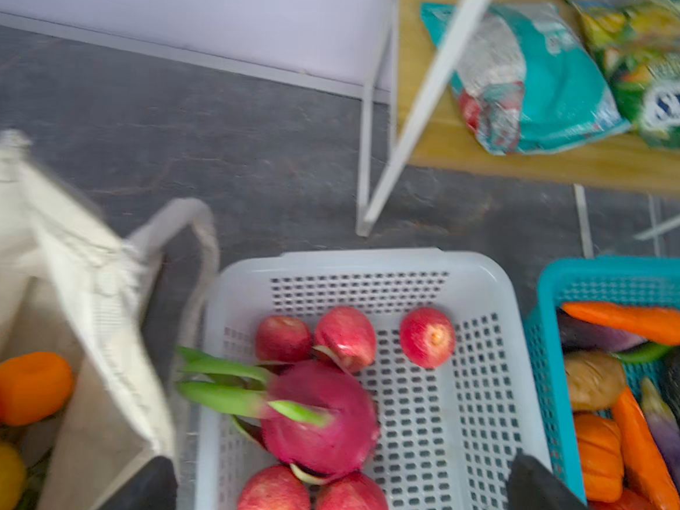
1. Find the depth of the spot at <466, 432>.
approximately 38.9 centimetres
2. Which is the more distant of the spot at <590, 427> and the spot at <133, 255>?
the spot at <590, 427>
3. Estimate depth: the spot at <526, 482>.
approximately 8.7 centimetres
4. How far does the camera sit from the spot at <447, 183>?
approximately 49.8 centimetres
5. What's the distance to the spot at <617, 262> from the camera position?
approximately 36.7 centimetres
